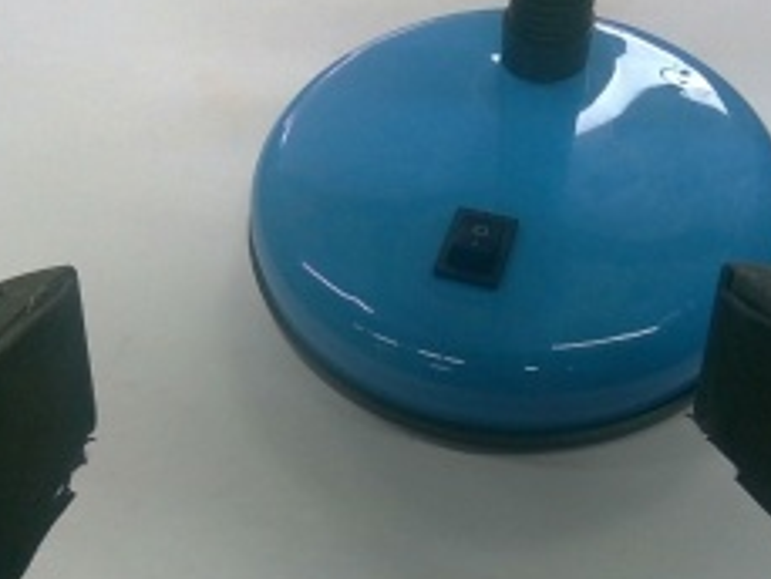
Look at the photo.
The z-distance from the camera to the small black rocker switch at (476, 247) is 17.1 cm.
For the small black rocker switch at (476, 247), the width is 1.5 cm.
